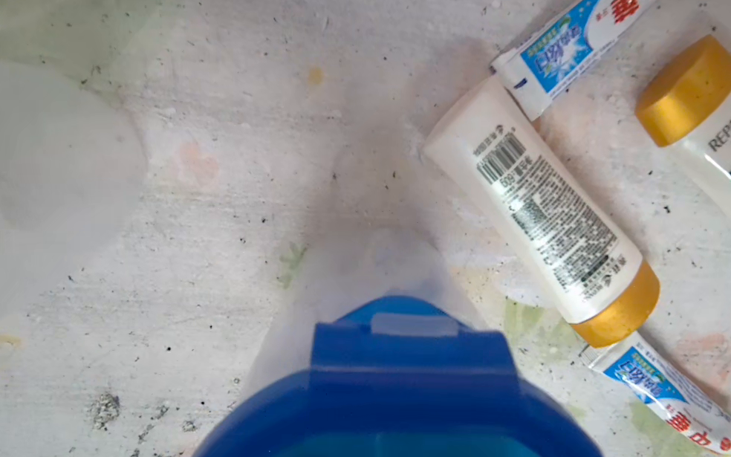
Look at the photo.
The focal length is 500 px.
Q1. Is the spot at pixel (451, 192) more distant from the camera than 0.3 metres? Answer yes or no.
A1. no

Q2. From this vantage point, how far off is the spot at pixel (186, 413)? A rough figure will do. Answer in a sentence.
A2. It's 0.24 metres away.

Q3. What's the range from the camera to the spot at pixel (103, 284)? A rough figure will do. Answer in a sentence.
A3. I'd estimate 0.23 metres.

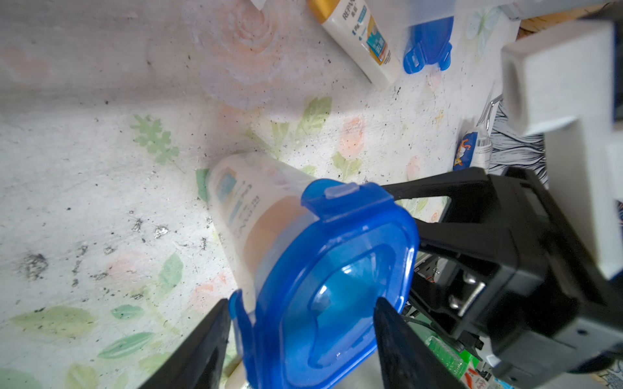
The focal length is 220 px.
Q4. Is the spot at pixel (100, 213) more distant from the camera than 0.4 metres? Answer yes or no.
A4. no

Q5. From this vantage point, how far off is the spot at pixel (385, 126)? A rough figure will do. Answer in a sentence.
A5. It's 0.30 metres away.

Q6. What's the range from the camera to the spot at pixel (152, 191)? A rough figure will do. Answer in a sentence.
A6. I'd estimate 0.17 metres.

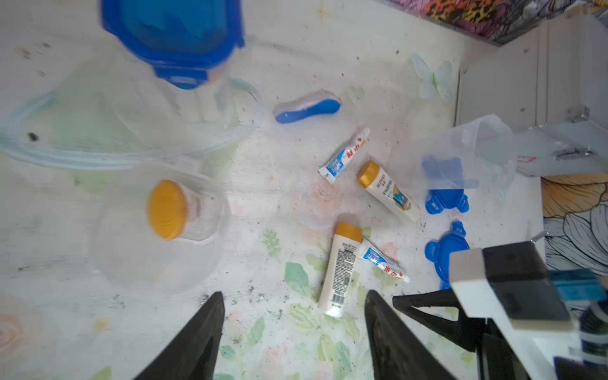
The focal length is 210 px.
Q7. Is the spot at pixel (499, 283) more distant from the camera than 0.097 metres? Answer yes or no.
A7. yes

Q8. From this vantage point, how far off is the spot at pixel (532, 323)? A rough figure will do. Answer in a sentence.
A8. It's 0.13 metres away.

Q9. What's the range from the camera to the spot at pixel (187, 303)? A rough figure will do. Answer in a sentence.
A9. I'd estimate 0.26 metres.

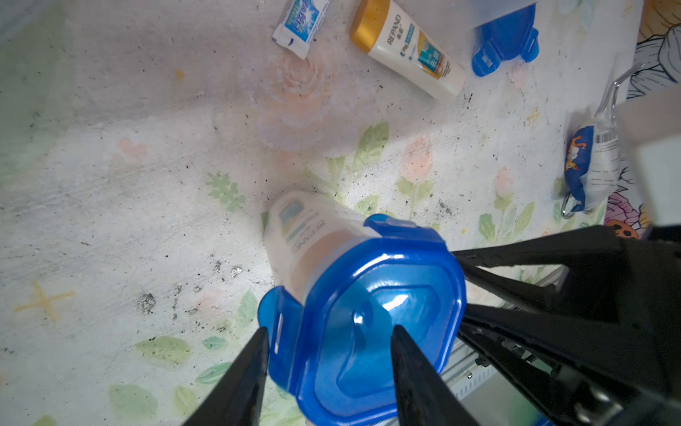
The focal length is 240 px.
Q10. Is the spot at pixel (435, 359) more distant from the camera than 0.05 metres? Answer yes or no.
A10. yes

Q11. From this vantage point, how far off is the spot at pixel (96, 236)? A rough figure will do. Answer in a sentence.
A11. It's 0.17 metres away.

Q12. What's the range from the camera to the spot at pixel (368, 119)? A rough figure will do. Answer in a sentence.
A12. I'd estimate 0.23 metres.

